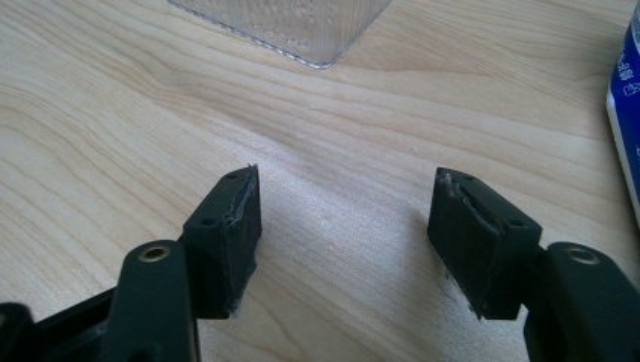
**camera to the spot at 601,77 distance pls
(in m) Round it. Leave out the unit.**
0.14

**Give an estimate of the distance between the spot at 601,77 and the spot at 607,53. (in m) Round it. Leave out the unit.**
0.02

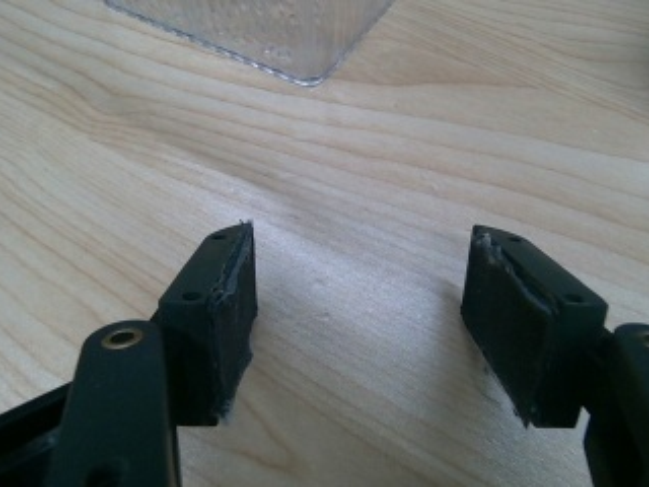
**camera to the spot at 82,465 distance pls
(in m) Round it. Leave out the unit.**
0.05

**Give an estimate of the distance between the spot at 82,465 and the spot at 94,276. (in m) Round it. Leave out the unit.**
0.08

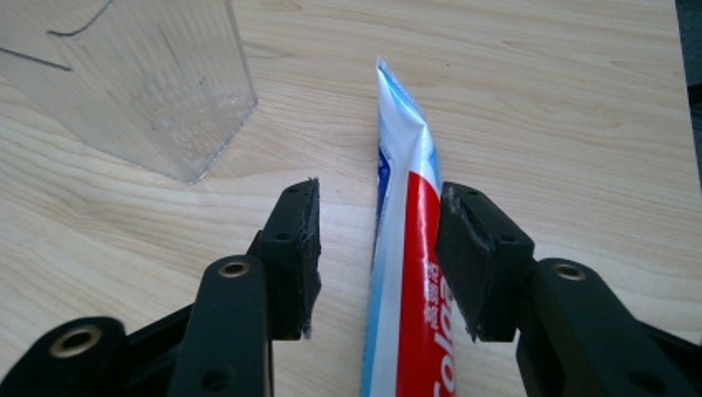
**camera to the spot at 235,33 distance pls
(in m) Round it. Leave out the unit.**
0.20

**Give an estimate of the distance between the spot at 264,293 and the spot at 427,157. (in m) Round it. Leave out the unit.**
0.12

